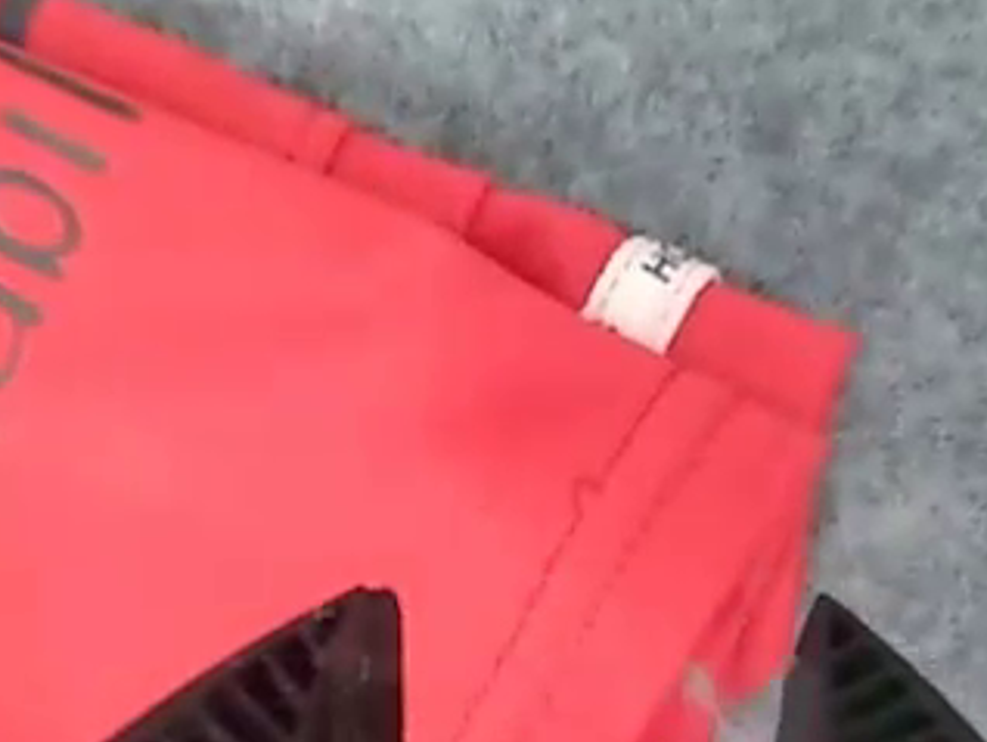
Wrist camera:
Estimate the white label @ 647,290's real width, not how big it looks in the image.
About 11 mm
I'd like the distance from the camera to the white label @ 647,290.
About 160 mm
